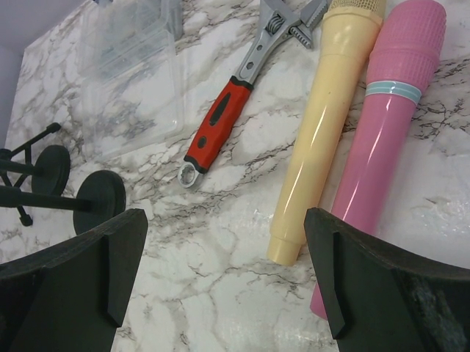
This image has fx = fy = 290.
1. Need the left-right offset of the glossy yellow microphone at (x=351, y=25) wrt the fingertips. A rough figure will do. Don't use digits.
right: nine centimetres
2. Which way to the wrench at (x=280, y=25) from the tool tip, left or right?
right
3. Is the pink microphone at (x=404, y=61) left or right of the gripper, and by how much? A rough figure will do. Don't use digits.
right: twelve centimetres
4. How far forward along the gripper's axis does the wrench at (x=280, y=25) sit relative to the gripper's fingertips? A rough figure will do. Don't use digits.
twenty-three centimetres
